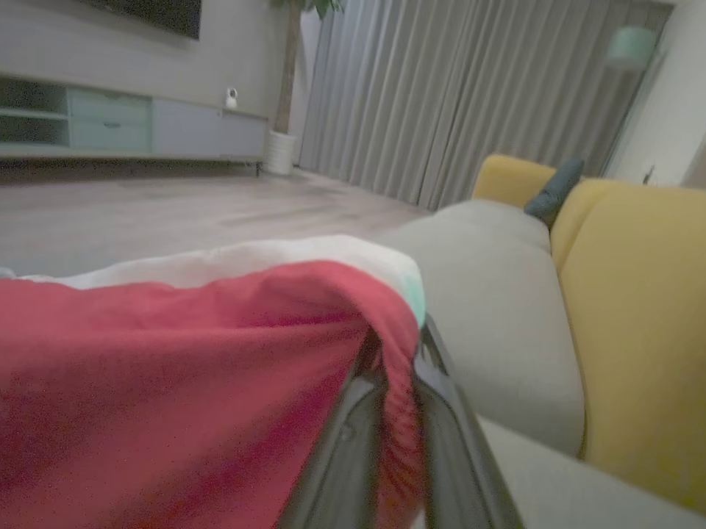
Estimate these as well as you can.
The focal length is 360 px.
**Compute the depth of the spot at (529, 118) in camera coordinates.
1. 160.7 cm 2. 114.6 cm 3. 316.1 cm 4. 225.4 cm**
3.

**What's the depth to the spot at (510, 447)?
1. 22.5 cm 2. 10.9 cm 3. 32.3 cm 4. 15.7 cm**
3.

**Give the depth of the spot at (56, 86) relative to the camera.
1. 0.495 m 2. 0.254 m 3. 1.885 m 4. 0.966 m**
3.

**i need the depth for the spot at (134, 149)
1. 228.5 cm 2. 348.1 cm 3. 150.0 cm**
1.

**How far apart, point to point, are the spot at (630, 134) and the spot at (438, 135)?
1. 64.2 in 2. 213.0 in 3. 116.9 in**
1.

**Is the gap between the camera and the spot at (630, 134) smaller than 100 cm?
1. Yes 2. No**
2.

